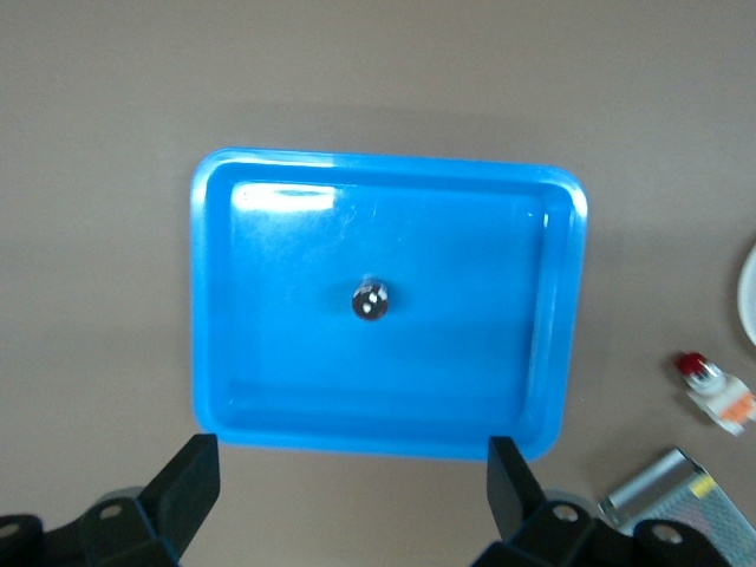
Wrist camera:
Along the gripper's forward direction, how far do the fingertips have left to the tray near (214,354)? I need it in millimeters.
roughly 251 mm

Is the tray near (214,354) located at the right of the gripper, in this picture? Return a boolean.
false

